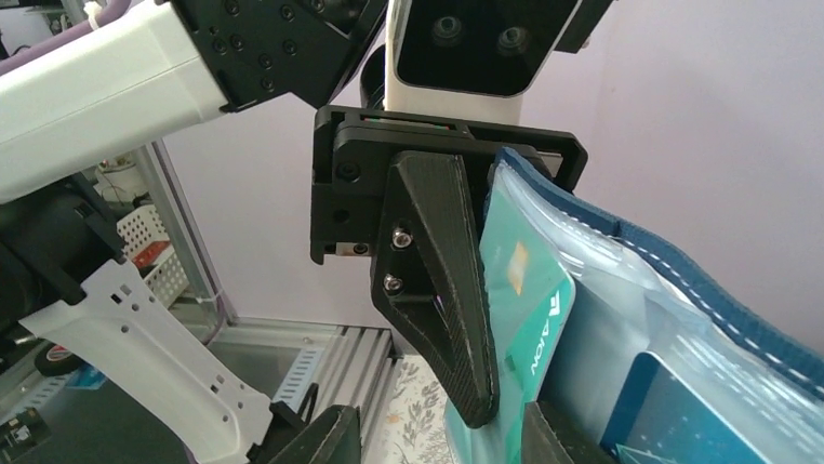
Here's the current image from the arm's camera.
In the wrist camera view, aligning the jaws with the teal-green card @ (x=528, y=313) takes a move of 2 cm right and 2 cm up.
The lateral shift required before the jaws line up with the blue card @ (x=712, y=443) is 3 cm right.
